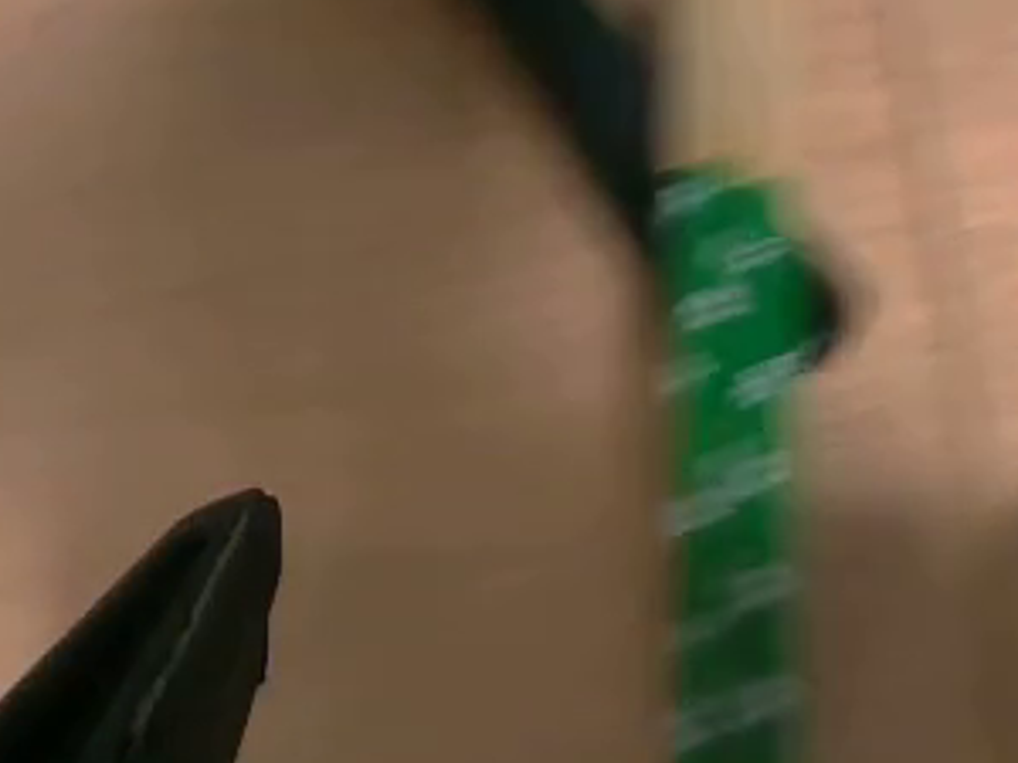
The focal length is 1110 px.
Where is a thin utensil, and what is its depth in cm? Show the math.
Location: (738, 500)
Opposite edges: (664, 383), (796, 379)
Apparent size = sqrt((796 - 664)^2 + (383 - 379)^2) = 132 px
Actual size: about 1.5 cm
Depth = focal length * actual size / apparent size = 1110 * 1.5 / 132 = 12.6 cm
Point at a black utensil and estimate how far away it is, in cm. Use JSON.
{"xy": [561, 59], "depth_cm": 14.0}
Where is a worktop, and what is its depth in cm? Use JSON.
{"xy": [225, 347], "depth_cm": 13.9}
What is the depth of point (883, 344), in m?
0.14
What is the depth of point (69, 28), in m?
0.15
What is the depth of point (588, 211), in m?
0.14
